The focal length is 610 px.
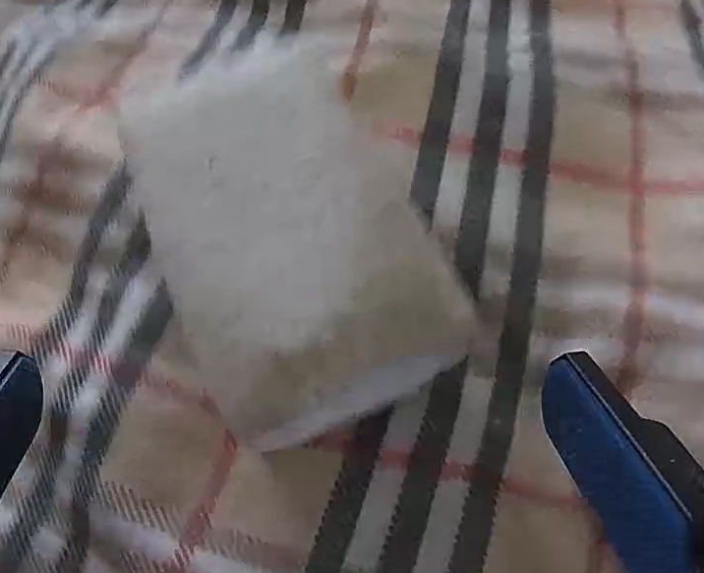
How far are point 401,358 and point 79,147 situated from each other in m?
0.112

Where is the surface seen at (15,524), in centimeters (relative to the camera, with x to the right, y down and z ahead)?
(-7.1, 5.6, 11.1)

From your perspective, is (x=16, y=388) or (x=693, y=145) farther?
(x=693, y=145)

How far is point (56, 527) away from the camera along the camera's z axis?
11.1 cm

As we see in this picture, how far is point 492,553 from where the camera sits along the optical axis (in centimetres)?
10.7

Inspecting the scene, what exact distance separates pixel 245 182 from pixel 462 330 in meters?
0.050

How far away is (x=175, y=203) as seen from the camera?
11.7 centimetres

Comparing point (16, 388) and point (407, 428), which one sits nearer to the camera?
point (16, 388)

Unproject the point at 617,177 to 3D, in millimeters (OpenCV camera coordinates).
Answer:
(65, -24, 135)

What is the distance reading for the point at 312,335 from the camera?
0.104 meters

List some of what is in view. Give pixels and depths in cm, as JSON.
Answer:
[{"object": "white foam block", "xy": [288, 244], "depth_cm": 11.0}]

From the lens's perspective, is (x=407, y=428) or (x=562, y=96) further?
(x=562, y=96)

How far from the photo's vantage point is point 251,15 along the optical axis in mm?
176

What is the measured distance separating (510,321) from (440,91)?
0.063 meters

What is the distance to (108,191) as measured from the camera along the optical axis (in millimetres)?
148

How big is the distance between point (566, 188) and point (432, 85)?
0.148 feet

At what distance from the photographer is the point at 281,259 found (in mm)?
109

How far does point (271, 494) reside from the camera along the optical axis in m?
0.115
